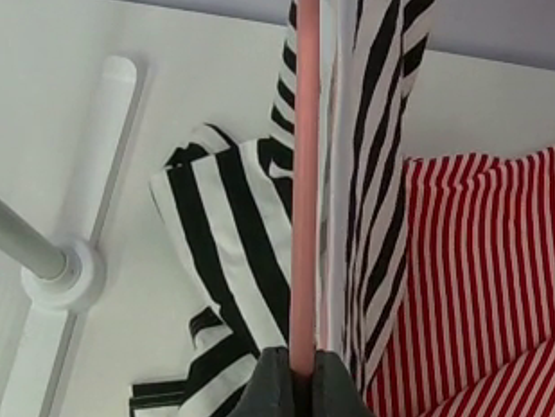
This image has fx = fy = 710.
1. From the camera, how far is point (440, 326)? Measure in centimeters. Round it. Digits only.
50
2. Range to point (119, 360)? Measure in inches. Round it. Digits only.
21
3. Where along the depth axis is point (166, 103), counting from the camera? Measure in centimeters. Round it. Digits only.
60
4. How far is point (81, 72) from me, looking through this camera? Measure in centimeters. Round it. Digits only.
61
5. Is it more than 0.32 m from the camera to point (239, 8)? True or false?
True.
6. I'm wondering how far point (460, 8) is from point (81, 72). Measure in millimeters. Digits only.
314
